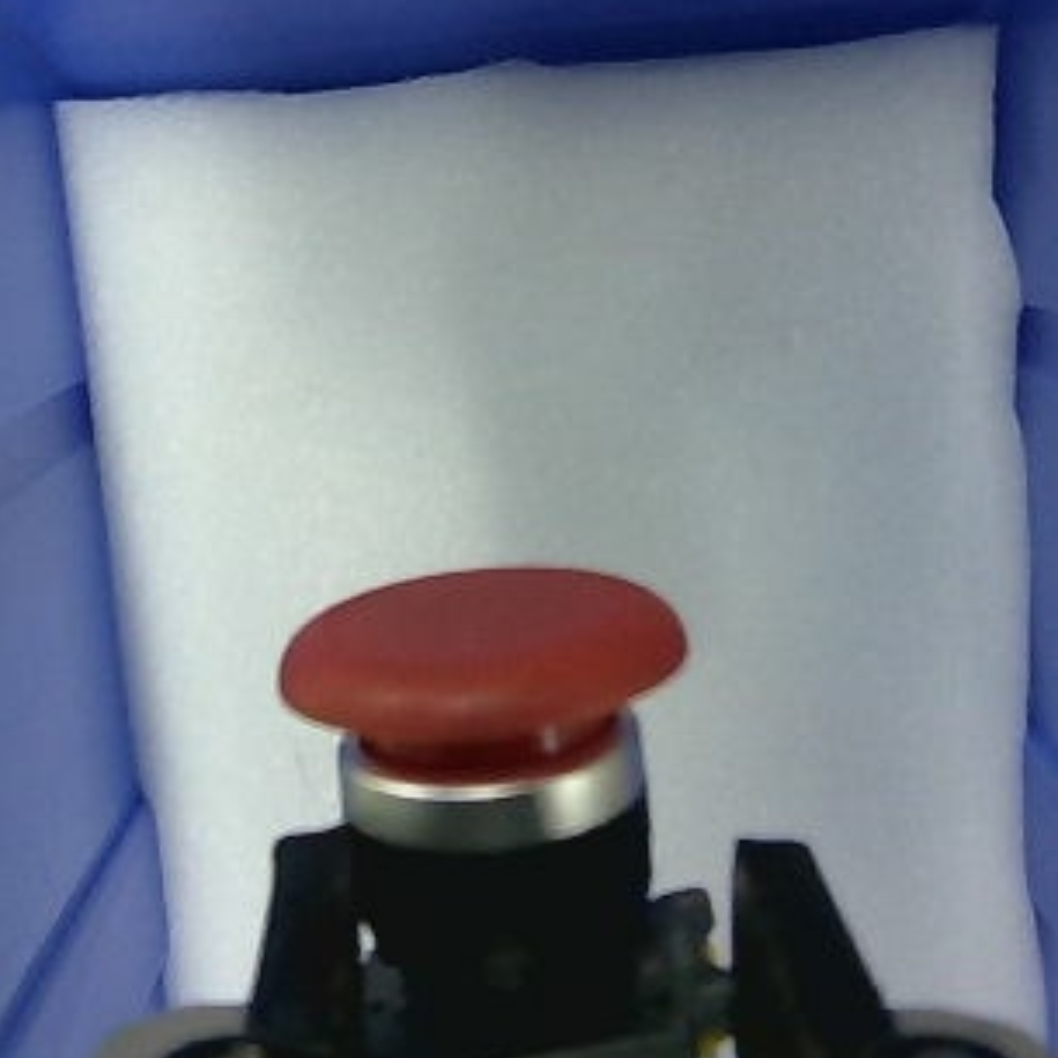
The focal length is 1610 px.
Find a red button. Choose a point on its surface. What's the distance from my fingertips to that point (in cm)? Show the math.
Where the fingertips would meet: pixel (567, 930), depth ~ 16.0 cm
Red button: pixel (497, 674), depth ~ 14.5 cm
Ahead = object depth - fingertip depth = 14.5 - 16.0 = -1.5 cm
Right of the fingertips ~ -0.7 cm
Down from the fingertips ~ -2.8 cm
Distance = sqrt(ahead**2 + right**2 + down**2) = sqrt((-1.5)**2 + (-0.7)**2 + (-2.8)**2) = 3.3 cm
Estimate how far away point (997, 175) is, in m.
0.295
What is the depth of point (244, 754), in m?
0.310
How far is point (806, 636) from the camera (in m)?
0.302
